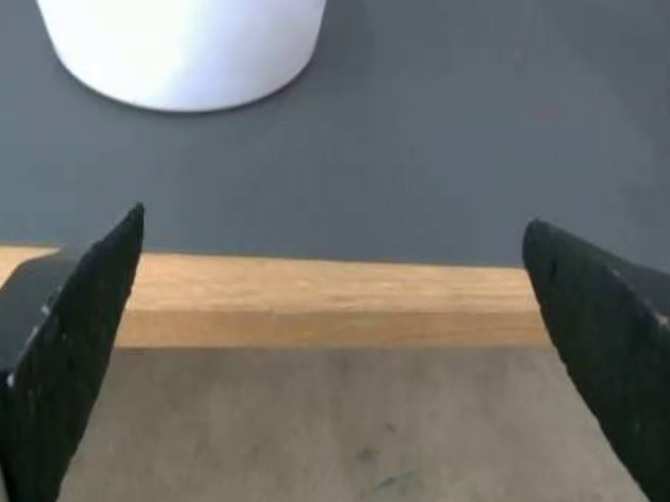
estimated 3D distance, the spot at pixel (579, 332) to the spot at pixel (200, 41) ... 217 mm
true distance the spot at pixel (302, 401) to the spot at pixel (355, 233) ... 868 mm
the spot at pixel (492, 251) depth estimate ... 267 mm
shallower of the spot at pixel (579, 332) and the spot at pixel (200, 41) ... the spot at pixel (579, 332)
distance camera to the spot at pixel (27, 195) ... 233 mm
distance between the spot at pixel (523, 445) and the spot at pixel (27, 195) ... 1091 mm
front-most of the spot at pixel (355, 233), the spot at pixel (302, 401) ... the spot at pixel (355, 233)
